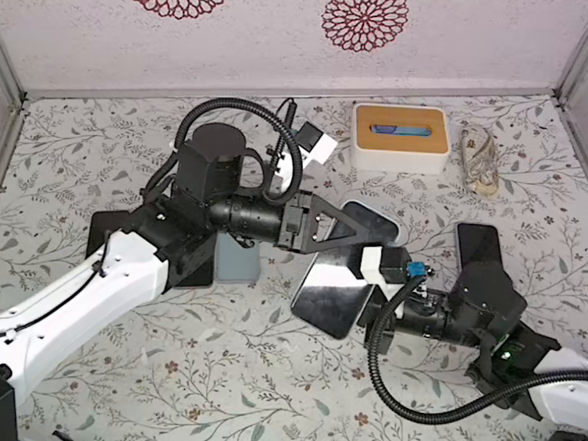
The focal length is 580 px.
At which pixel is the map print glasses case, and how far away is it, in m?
(478, 150), 1.104 m
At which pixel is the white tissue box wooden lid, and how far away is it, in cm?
(386, 138), 110.4 cm
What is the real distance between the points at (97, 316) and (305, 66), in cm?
82.7
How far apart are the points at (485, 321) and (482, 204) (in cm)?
49.4
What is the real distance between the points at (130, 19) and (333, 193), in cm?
52.0
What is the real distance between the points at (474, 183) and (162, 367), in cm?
62.9
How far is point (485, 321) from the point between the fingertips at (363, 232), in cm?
15.6
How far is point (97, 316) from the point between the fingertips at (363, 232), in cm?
30.6
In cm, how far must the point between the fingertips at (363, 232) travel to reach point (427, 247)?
39.0
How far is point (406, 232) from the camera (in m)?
1.028
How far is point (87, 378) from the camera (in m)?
0.866
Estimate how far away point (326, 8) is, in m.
1.134
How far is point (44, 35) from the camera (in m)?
1.151
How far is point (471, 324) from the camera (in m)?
0.617
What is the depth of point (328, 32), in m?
1.176
